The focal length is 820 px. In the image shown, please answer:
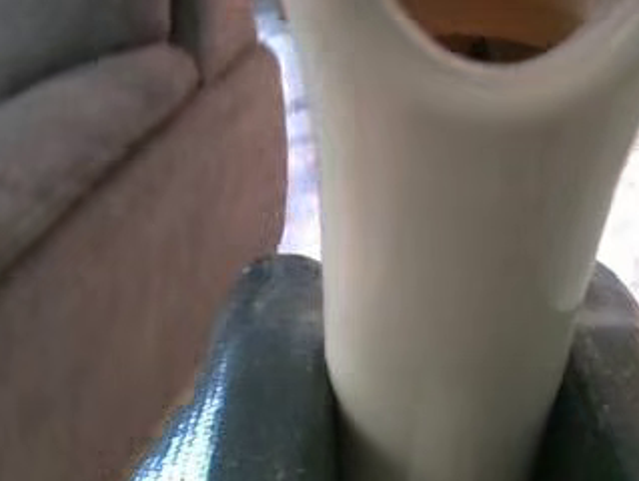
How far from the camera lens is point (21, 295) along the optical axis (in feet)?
2.756

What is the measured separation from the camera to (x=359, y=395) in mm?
69

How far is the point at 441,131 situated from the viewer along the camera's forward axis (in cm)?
6.3

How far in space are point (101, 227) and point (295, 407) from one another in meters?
0.888

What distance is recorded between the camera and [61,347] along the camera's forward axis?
88.3 centimetres

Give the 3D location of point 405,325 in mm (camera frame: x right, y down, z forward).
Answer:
(7, 7, 63)

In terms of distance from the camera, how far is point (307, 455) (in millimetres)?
61

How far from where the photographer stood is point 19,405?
0.848 m

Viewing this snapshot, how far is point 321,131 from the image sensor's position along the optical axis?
0.203 feet

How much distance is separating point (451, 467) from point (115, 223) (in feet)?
2.956

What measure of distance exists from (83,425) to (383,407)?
921mm

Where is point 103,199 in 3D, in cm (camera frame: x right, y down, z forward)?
(-24.0, -4.6, 92.4)

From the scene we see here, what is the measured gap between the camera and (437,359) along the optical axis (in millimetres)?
64

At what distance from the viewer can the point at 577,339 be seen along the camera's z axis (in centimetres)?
6.8

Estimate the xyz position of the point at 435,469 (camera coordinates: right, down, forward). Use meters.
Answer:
(0.010, 0.020, 0.071)
